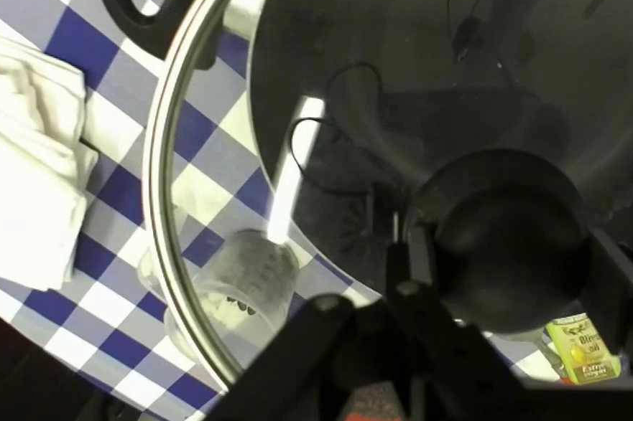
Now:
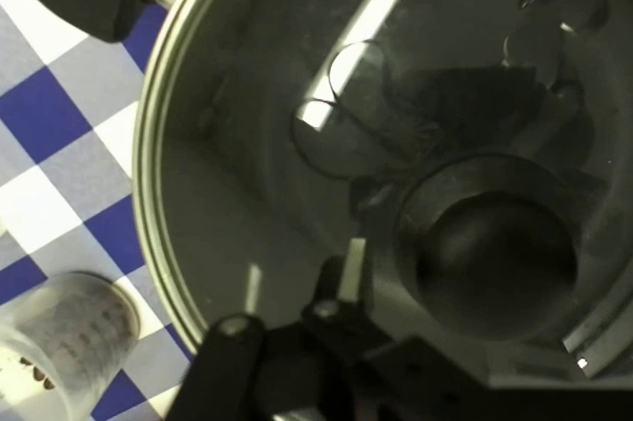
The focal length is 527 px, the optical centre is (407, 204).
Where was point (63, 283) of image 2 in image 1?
[236, 241]
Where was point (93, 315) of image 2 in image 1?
[264, 259]
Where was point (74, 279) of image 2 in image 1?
[242, 237]
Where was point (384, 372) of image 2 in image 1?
on the gripper
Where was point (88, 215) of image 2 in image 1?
[235, 189]
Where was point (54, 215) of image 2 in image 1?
[213, 195]
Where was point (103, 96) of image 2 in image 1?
[216, 99]
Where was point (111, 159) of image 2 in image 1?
[238, 145]
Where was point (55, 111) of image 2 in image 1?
[188, 120]
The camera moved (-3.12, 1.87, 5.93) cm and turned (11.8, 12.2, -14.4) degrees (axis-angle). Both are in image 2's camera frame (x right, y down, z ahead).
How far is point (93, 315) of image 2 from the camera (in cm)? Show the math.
Match in image 1: (264, 259)
Lens distortion: small
With the camera's turn undone = (264, 259) rotated by (-11.8, -12.2, 14.4) degrees = (101, 324)
Parallax in y = 324 - 315 = 9 px, too small to triangulate
Estimated depth ≈ 30.1 cm
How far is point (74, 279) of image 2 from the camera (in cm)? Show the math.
Match in image 1: (242, 237)
Lens distortion: small
With the camera's turn undone = (242, 237) rotated by (-11.8, -12.2, 14.4) degrees = (84, 293)
Parallax in y = 293 - 279 = 14 px
Pixels from centre = 293 - 204 = 89 px
Depth = (focal length · move down - pixels from centre · move ahead) / parallax = (527 · 1.87 - 89 · 5.93) / 14 = (985.49 - 527.77) / 14 = 457.72 / 14 = 32.7 cm
